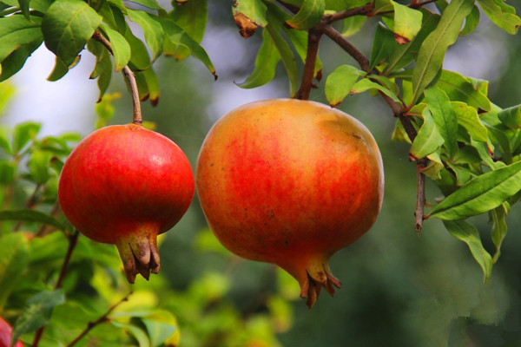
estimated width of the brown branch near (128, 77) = 0.4cm
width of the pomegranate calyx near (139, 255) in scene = 2.2cm
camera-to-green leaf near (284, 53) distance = 54.5cm
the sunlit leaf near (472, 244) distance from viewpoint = 47.2cm
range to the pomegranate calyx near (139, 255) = 43.9cm
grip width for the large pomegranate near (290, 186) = 9.2cm
